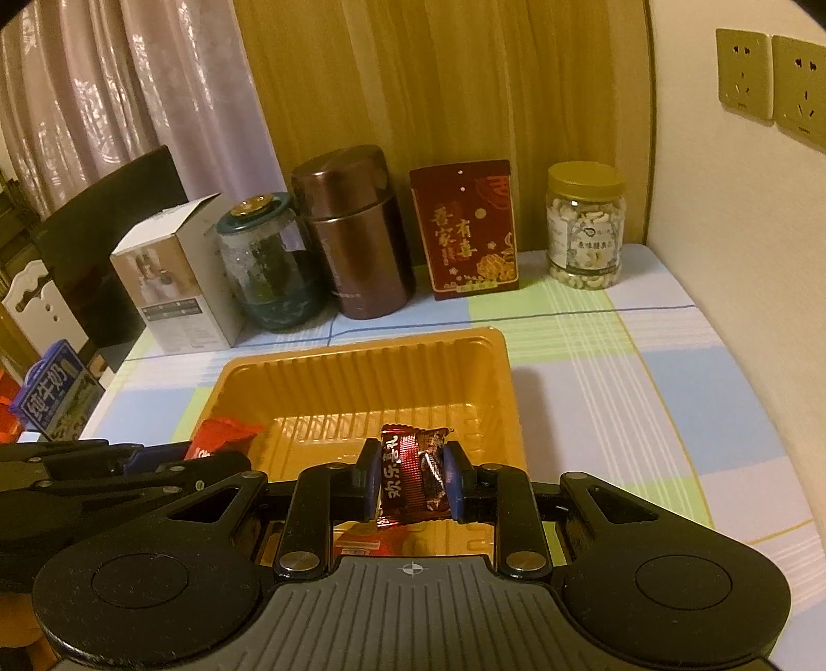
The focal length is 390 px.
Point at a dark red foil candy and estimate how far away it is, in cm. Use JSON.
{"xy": [414, 495], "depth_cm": 12.5}
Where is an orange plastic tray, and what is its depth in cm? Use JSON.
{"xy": [316, 404], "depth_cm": 36.7}
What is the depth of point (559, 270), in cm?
44.5
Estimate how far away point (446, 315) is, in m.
0.45
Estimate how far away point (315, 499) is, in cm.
7.8
